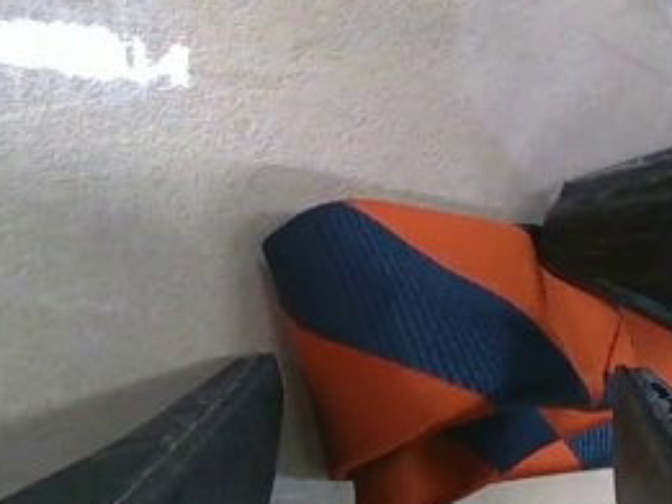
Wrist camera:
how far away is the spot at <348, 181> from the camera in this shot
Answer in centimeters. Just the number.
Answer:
16.3
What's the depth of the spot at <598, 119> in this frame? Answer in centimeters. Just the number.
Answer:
19.2
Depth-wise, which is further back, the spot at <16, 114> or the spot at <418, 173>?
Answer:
spot at <418, 173>
